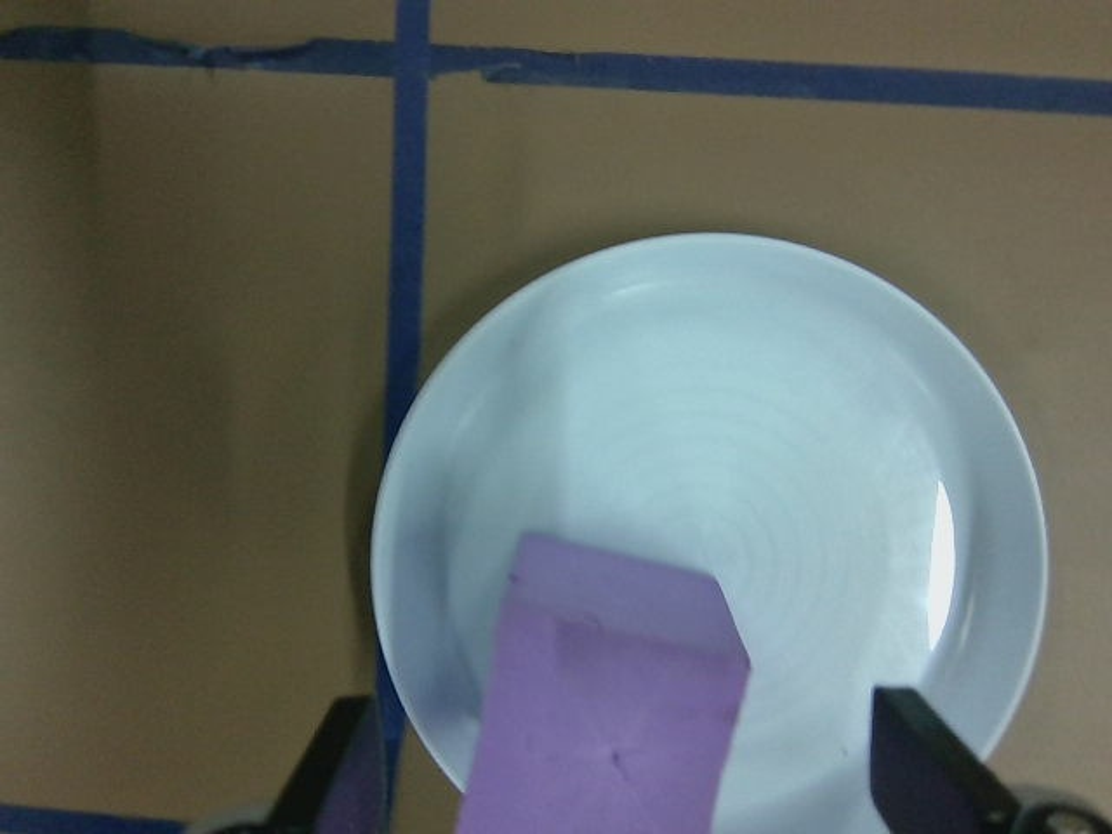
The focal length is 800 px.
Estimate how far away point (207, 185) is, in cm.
23.7
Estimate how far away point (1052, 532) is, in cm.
23.9
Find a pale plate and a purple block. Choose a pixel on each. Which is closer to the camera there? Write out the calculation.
Pale plate: pixel (817, 436), depth ≈ 23.4 cm
Purple block: pixel (608, 713), depth ≈ 18.1 cm
Comparison: 18.1 < 23.4
Closer to the camera: purple block
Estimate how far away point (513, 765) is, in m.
0.183
